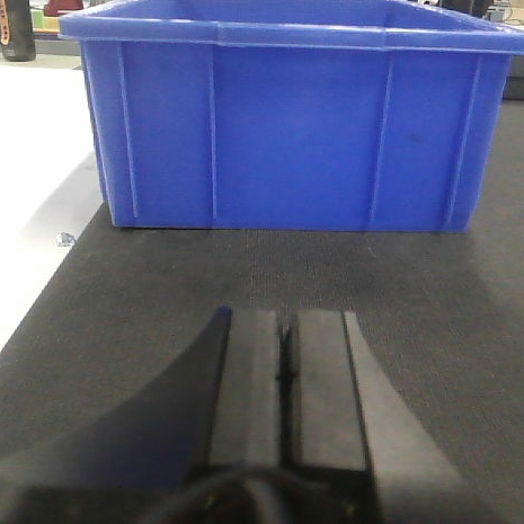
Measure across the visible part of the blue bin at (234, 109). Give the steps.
Real span ≈ 31.8 cm
Opposite edges: (91, 107), (497, 113)
Span in the image = √((497 - 91)² + (113 - 107)²) = 406 px
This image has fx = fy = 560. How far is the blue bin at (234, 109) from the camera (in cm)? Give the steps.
Depth = focal length · real span / span in the image = 560 · 31.8 / 406 = 43.9 cm
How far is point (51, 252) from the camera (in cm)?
48.0
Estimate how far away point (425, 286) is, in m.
0.412
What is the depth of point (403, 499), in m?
0.069
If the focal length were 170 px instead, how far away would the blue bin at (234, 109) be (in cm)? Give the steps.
Depth = focal length · real span / span in the image = 170 · 31.8 / 406 = 13.3 cm
